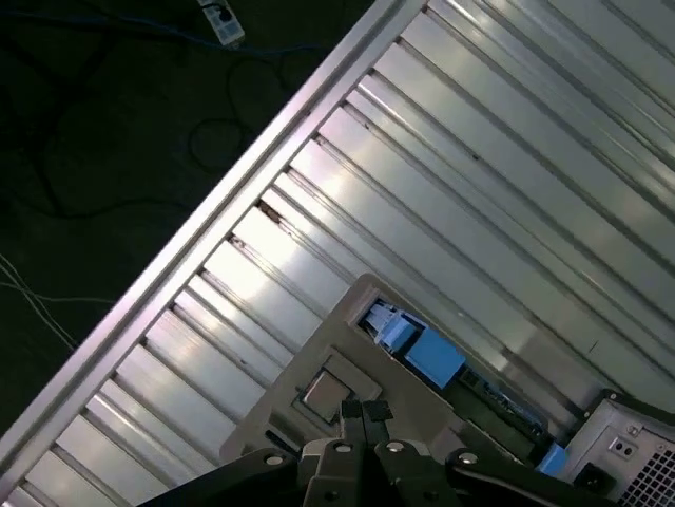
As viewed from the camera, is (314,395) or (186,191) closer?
(314,395)

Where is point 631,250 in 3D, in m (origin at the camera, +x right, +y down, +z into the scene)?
(0.278, -0.007, 0.388)

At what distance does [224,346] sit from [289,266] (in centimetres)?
9.2

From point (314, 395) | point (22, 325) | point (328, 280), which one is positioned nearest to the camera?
point (314, 395)

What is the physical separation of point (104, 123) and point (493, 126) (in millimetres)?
1179

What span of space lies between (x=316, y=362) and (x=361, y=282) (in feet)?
0.262

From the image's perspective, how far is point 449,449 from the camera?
351mm

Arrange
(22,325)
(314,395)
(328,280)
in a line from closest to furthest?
(314,395), (328,280), (22,325)

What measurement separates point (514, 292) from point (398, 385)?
13.6cm

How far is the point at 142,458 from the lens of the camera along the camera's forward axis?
0.367m

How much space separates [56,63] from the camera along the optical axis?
119.2 cm

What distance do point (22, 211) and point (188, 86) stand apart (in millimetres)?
597

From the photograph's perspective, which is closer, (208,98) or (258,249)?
(258,249)

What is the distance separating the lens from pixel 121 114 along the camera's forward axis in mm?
1203

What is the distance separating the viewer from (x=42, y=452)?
363 mm

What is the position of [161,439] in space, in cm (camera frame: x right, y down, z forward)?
(-15.3, 16.1, 36.8)

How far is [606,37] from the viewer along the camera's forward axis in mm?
396

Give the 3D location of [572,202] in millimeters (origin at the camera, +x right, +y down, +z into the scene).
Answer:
(222, -52, 388)

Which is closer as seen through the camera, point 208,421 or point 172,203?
point 208,421

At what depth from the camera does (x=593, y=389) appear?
0.381 m

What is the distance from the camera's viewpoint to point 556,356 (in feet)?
1.251

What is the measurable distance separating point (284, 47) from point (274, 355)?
3.678 ft

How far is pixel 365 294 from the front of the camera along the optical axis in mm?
369
